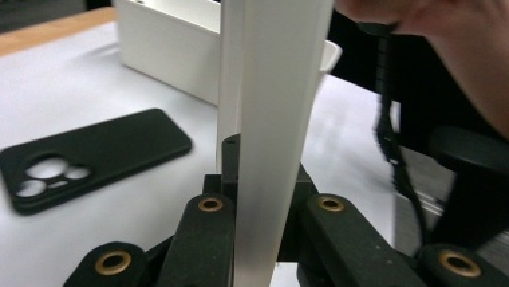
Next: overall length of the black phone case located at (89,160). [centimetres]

15.9 centimetres.

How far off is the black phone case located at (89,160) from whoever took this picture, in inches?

10.2 inches.

